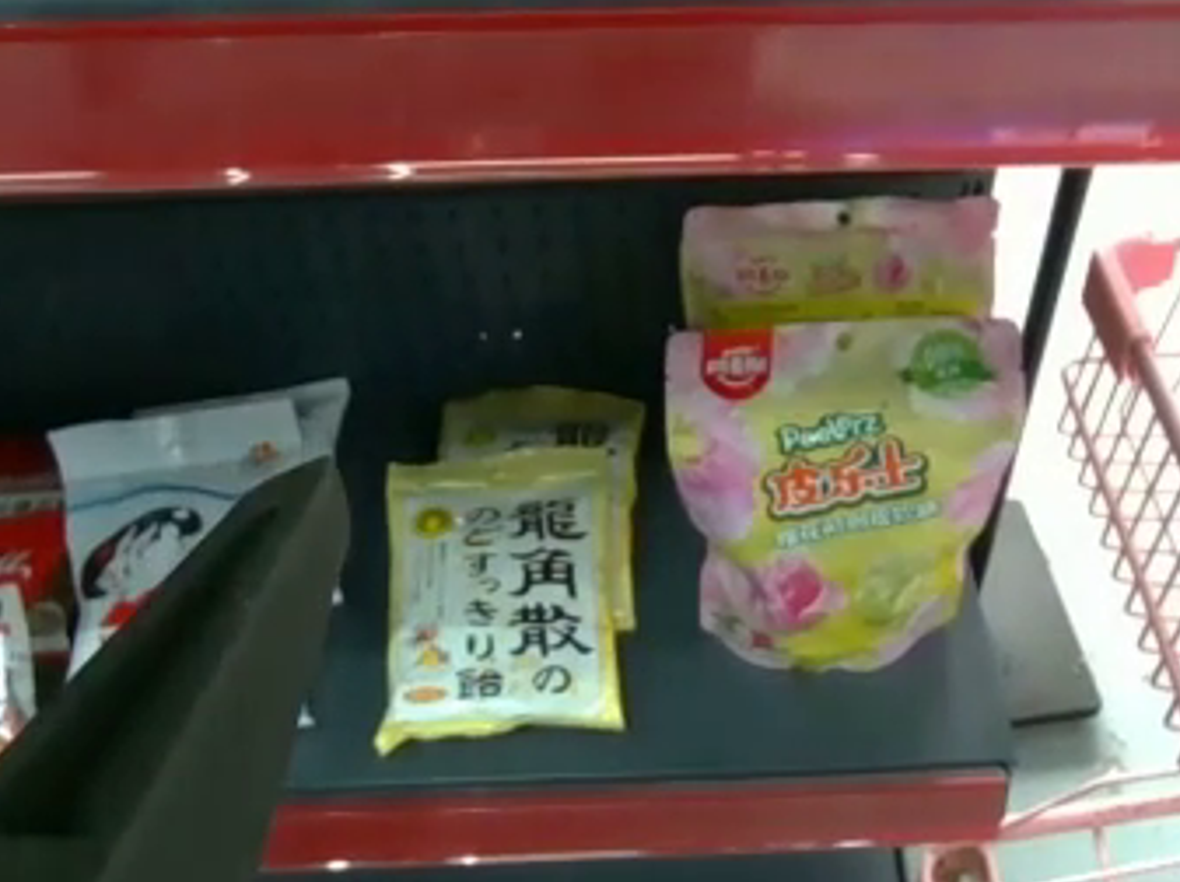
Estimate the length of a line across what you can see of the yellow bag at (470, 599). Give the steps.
Physical size ≈ 12.1 cm
Edges: (390, 603), (607, 593)
Size in pixels = √((607 − 390)² + (603 − 593)²) = 217 px
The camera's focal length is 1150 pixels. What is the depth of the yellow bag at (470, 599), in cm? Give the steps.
Distance from the camera = focal length × physical size ÷ size in pixels = 1150 × 12.1 ÷ 217 = 64.1 cm
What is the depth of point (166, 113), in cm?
27.5
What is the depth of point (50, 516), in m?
0.662
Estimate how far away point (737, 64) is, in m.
0.274
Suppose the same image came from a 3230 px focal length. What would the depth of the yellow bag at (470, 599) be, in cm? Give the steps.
Distance from the camera = focal length × physical size ÷ size in pixels = 3230 × 12.1 ÷ 217 = 180.1 cm
